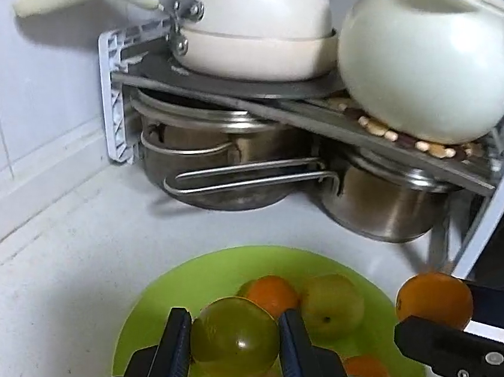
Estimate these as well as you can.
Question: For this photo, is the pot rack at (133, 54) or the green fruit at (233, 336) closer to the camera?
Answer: green fruit

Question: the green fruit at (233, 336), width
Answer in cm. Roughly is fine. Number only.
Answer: 3

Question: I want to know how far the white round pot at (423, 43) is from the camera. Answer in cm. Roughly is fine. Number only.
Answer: 20

